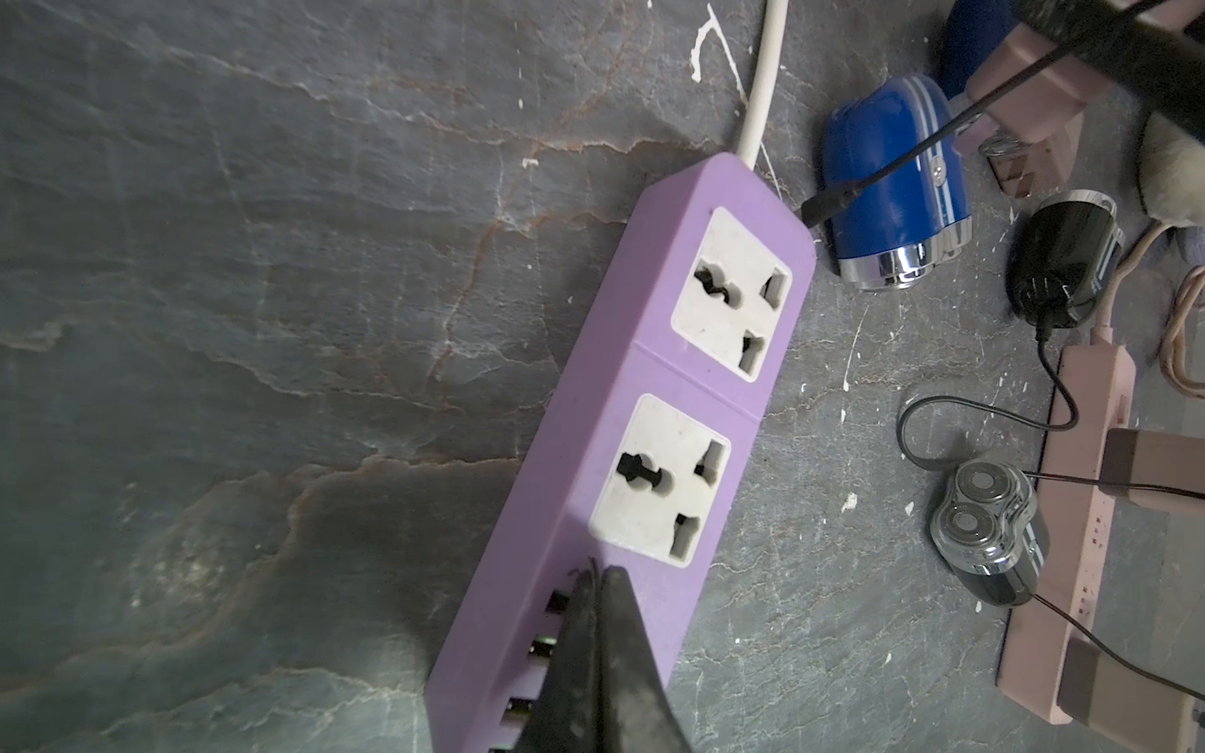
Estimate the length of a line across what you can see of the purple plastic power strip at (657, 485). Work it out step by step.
Actual span ~ 5.6 cm
Edges: (537, 433), (727, 515)
Span in pixels = sqrt((727 - 537)**2 + (515 - 433)**2) = 207 px
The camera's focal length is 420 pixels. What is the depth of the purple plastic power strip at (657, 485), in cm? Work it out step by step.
Depth = focal length * actual span / span in pixels = 420 * 5.6 / 207 = 11.4 cm
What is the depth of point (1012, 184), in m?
0.24
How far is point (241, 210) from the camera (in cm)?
8.9
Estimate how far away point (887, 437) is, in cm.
20.4
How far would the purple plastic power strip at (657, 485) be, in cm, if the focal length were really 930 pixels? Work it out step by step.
Depth = focal length * actual span / span in pixels = 930 * 5.6 / 207 = 25.2 cm
